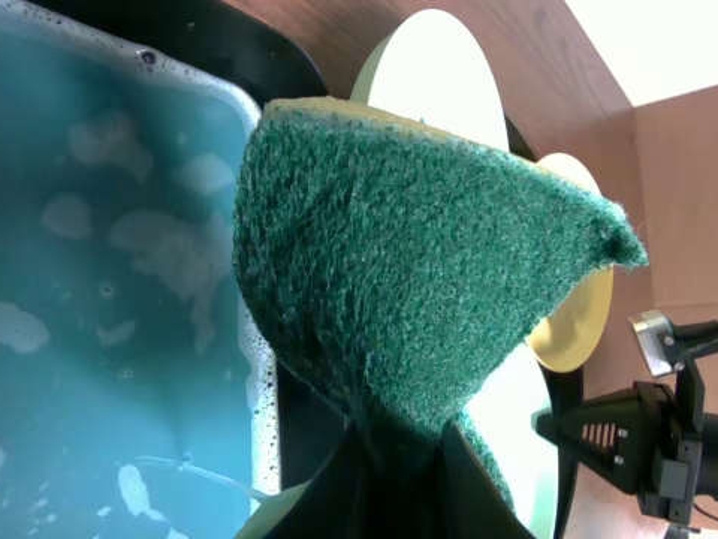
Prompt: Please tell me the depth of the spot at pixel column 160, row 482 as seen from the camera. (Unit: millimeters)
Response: Maybe 164 millimeters.

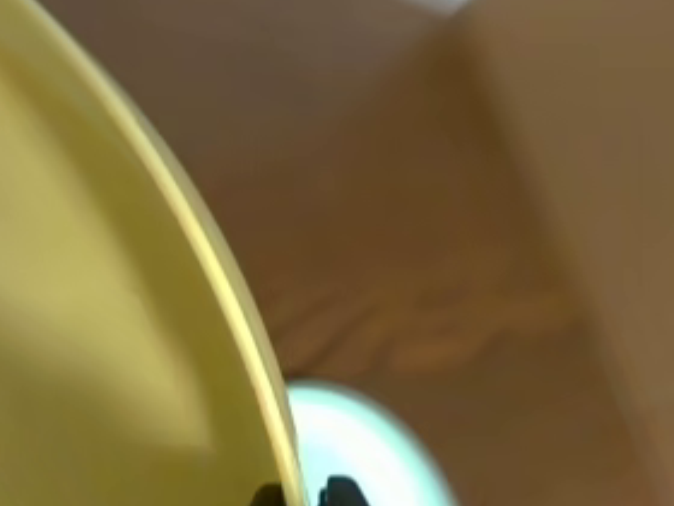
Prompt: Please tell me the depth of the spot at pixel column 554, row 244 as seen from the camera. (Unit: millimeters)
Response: Maybe 648 millimeters.

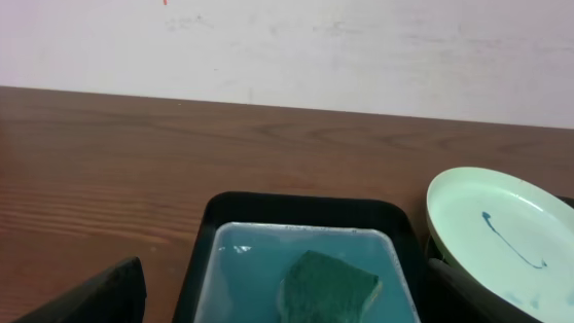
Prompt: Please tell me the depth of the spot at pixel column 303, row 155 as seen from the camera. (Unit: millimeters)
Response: Maybe 479 millimeters.

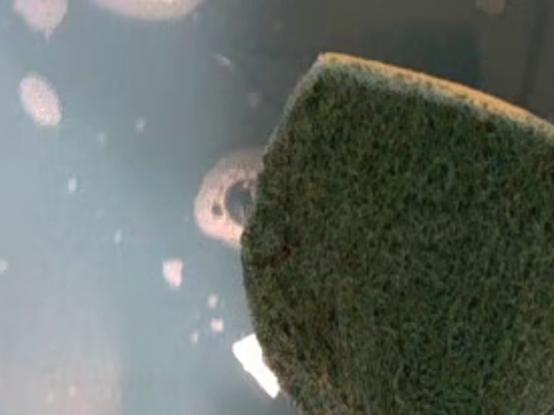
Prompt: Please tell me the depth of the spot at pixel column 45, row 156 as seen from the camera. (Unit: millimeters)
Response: Maybe 129 millimeters.

